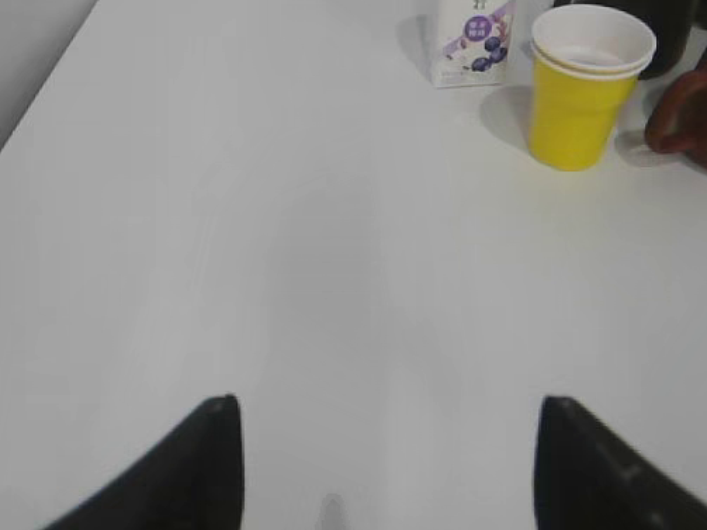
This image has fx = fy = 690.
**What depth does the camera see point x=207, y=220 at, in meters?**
Around 0.420 m.

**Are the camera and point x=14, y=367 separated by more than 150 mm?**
Yes.

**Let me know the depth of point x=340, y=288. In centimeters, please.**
Around 38.0 cm.

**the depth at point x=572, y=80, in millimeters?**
Around 395 mm.

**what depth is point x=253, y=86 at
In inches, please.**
Around 20.4 in.

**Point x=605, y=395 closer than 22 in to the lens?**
Yes.

